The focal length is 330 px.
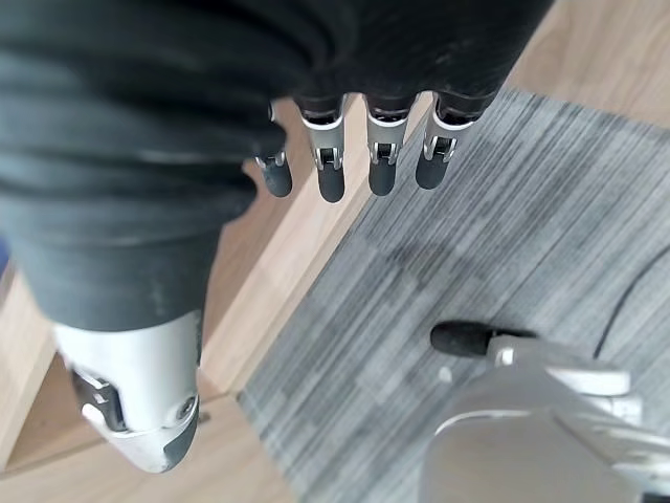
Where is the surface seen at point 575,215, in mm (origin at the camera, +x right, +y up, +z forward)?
(430, 85, 553)

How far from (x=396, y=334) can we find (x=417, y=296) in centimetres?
8.9

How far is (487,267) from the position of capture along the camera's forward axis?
0.603 m

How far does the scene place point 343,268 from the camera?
719 mm

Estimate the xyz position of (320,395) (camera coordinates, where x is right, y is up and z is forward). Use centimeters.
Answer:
(0.6, -28.2, 72.3)

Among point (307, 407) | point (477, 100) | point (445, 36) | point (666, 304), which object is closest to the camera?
point (445, 36)

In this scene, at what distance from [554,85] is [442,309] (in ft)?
1.311

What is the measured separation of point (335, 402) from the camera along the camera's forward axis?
709 mm

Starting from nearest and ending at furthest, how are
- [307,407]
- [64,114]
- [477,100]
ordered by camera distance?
1. [64,114]
2. [477,100]
3. [307,407]

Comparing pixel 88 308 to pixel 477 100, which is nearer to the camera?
pixel 88 308

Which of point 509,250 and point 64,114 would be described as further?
point 509,250

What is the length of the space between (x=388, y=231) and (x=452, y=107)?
1.911 ft

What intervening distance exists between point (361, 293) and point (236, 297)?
0.286 metres

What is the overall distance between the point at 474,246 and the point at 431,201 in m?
0.119

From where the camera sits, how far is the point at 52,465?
0.431 m

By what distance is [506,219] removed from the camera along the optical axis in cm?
59.5

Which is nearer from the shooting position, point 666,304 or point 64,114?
point 64,114

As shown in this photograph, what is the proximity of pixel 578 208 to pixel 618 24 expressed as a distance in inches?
10.86

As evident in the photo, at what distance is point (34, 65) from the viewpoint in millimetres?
37

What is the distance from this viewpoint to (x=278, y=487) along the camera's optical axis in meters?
0.682

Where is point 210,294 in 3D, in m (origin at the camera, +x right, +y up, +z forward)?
(-0.255, -0.068, 0.785)

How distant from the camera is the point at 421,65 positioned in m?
0.068

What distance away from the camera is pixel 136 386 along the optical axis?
2.57 inches
